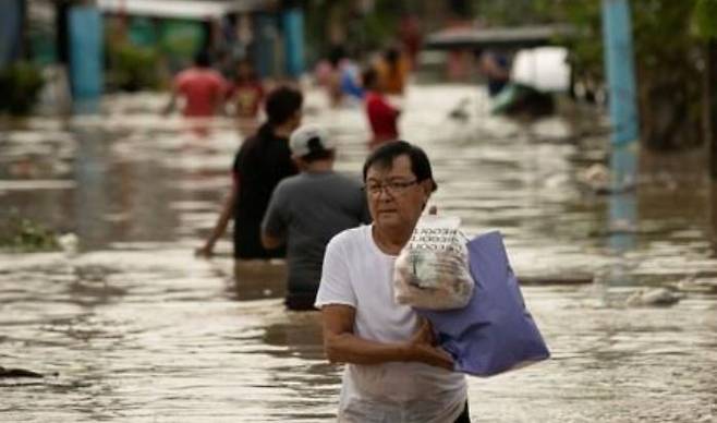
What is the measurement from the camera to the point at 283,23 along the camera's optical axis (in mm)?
78375

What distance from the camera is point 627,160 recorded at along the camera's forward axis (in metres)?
29.8

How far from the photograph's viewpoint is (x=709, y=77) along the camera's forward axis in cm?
2556

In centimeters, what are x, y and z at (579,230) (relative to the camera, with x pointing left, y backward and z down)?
(-175, -1997, 15)

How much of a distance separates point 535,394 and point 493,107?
36.1 meters

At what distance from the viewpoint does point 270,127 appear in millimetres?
15703

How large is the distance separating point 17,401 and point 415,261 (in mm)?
4647

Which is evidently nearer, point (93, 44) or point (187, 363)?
point (187, 363)

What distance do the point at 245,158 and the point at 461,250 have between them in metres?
8.79

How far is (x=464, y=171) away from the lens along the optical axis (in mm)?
28078

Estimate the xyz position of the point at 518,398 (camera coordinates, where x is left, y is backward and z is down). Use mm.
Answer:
(-713, -11211, 834)

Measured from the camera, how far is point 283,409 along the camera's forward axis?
11.0 meters

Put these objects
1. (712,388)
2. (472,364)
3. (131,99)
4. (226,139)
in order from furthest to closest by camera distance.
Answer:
(131,99)
(226,139)
(712,388)
(472,364)

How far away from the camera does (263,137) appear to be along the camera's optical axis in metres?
15.8

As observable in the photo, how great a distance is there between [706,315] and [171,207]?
10114mm

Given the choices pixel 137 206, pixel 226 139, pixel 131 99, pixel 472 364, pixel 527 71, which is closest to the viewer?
pixel 472 364

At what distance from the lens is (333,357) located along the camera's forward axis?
735 centimetres

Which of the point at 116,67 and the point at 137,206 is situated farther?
the point at 116,67

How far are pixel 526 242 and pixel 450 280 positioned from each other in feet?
38.6

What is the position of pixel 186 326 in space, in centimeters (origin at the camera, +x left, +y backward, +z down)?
(97, -1423, 65)

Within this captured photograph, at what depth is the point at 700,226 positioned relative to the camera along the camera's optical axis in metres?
20.3

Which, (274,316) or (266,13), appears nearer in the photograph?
(274,316)

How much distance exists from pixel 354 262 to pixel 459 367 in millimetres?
473
